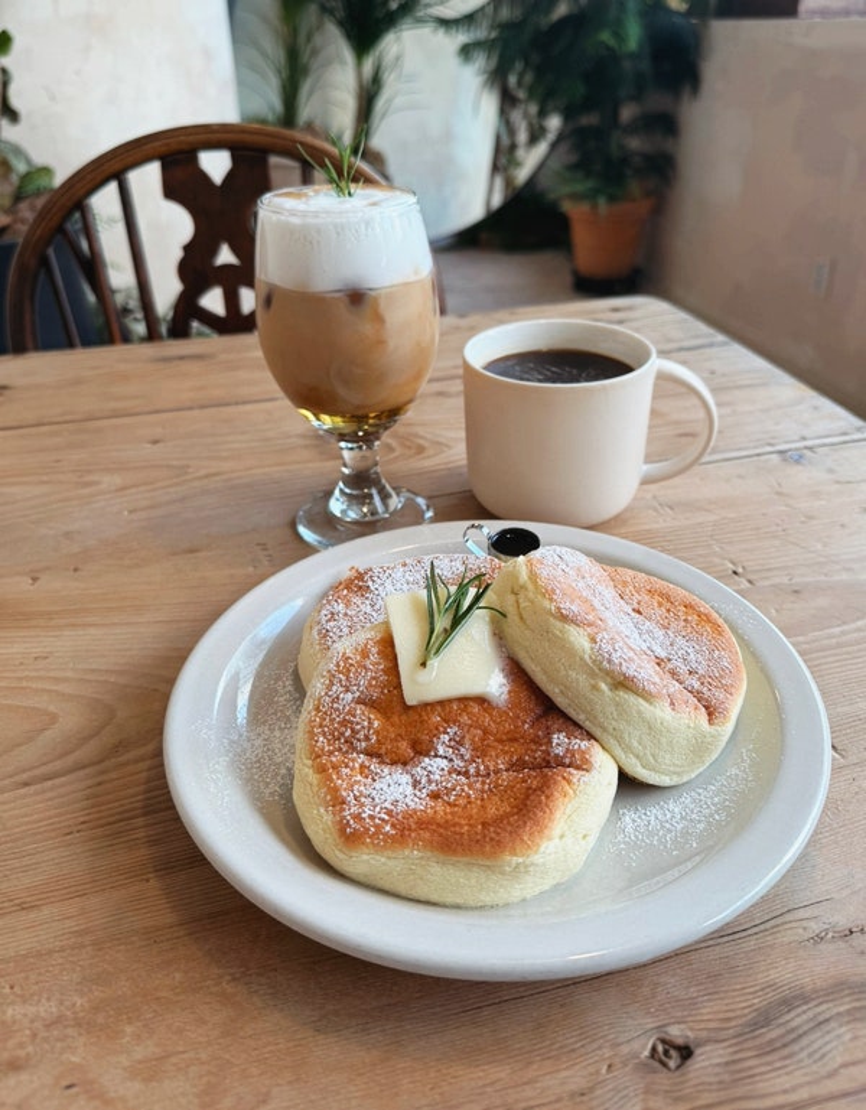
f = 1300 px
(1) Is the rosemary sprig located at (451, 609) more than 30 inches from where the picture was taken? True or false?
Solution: False.
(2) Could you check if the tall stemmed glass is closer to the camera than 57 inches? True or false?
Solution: True.
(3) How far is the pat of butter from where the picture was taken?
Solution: The pat of butter appears at a camera distance of 18.6 inches.
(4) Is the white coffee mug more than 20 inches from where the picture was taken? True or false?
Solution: True.
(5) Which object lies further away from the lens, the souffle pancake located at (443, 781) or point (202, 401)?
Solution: Between the souffle pancake located at (443, 781) and point (202, 401), the object deeper in the scene is point (202, 401).
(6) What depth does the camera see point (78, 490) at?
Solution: Seen from the camera, point (78, 490) lies at a depth of 29.0 inches.
